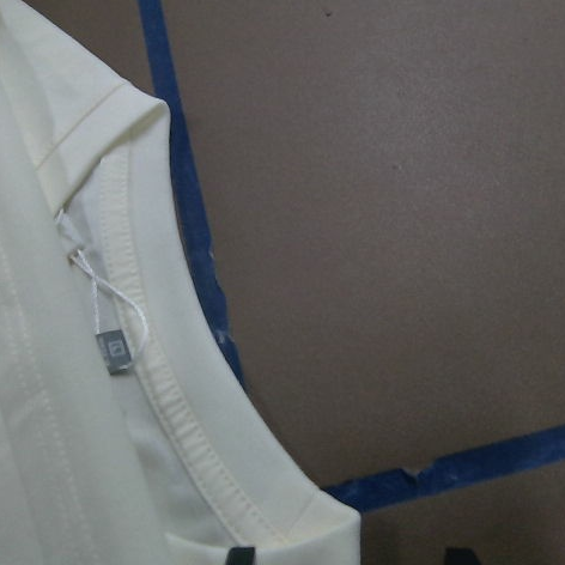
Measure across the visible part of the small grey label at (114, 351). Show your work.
Actual size: about 1.5 cm
Opposite edges: (108, 332), (121, 370)
Apparent size = sqrt((121 - 108)^2 + (370 - 332)^2) = 40 px
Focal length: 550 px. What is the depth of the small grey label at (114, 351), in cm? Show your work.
Depth = focal length * actual size / apparent size = 550 * 1.5 / 40 = 20.6 cm
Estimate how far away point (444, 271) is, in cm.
19.3
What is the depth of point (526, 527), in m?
0.165
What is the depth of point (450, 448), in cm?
17.4
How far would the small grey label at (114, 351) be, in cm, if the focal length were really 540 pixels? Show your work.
Depth = focal length * actual size / apparent size = 540 * 1.5 / 40 = 20.2 cm
